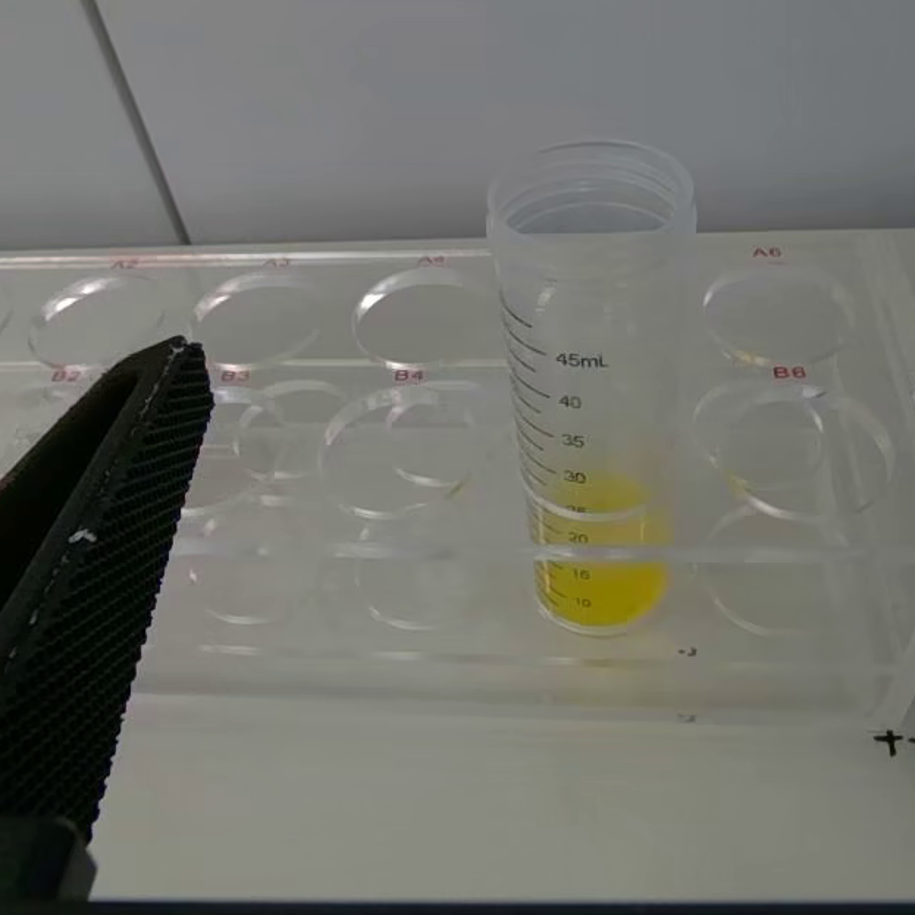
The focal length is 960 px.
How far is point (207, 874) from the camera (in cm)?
19.5
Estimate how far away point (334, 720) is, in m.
0.21
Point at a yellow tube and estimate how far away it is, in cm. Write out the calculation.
Location: (594, 388)
Opposite edges: (511, 386), (676, 386)
Span in the image = 676 − 511 = 165 px
Real span ≈ 2.6 cm
Distance from the camera = focal length × real span / span in the image = 960 × 2.6 / 165 = 15.1 cm
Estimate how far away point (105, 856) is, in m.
0.20
